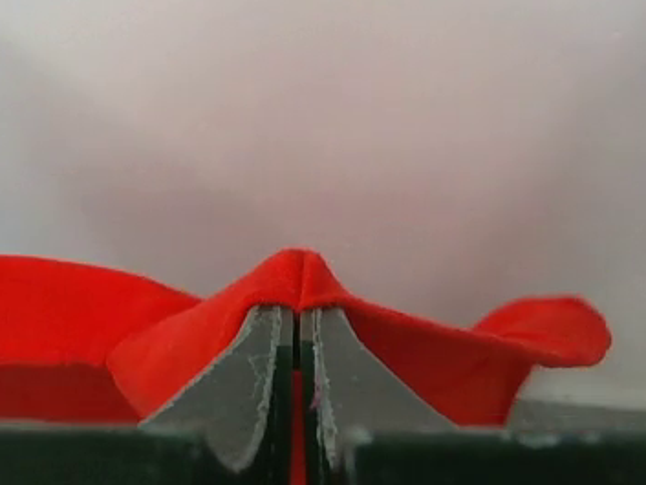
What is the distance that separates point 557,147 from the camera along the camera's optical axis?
21.14 inches

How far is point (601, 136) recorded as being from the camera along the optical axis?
0.520 meters

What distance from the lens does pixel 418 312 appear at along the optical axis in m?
0.714

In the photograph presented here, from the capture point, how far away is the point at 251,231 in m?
0.701

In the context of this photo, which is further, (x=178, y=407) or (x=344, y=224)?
(x=344, y=224)

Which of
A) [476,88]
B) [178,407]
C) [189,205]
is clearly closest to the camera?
[178,407]

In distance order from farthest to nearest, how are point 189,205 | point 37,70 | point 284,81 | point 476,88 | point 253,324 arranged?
point 189,205 → point 37,70 → point 284,81 → point 476,88 → point 253,324

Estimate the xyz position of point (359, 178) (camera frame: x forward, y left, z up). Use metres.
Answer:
(0.613, -0.031, 0.056)

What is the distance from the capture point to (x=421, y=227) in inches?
24.98

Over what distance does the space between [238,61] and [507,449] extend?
1.818ft

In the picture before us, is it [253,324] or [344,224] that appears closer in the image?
[253,324]

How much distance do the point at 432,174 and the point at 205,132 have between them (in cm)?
20.1

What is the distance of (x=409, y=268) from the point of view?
2.216 feet

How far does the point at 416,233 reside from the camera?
0.640 metres

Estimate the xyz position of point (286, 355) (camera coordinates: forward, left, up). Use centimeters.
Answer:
(10.4, 0.5, -1.6)

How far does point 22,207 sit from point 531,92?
1.825 feet

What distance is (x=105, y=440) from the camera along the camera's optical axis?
35mm

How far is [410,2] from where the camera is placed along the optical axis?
0.487m

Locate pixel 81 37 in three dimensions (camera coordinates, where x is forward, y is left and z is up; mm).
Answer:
(589, 204, 173)

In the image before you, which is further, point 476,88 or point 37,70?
point 37,70

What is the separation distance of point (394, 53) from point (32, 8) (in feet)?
1.012

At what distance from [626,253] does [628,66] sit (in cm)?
17.5

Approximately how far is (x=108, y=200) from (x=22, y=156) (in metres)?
0.098
